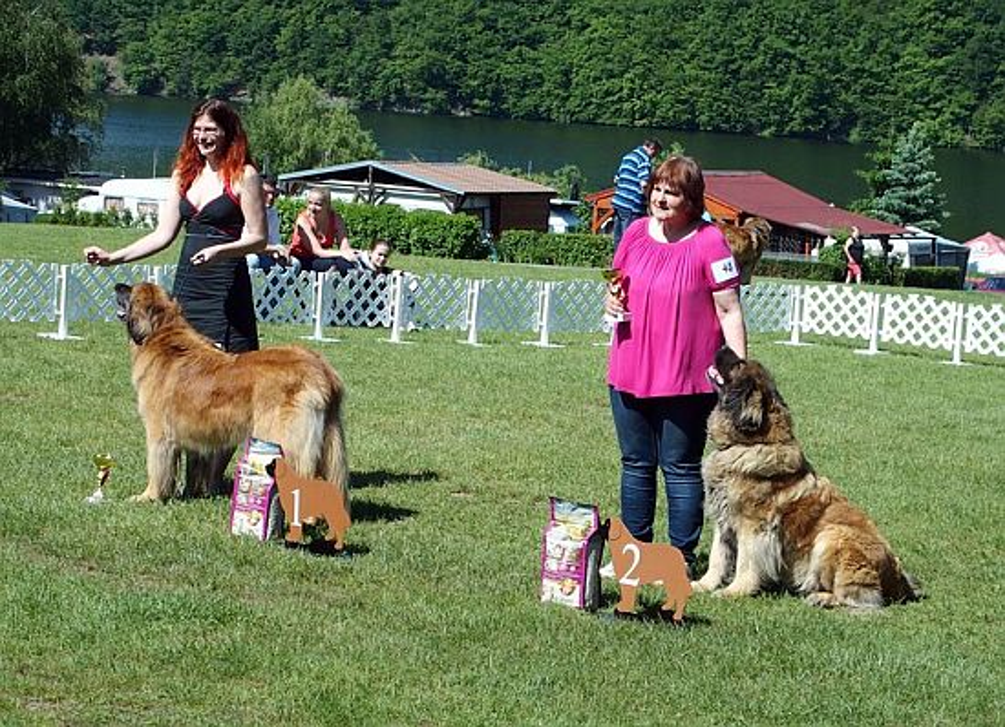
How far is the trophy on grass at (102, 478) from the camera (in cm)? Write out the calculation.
Opposite edges: (105, 454), (96, 504)
Physical size ~ 24.9 cm
Size in pixels = sqrt((105 - 96)**2 + (504 - 454)**2) = 51 px
Focal length ~ 1630 px
Depth = focal length * physical size / size in pixels = 1630 * 24.9 / 51 = 795.8 cm
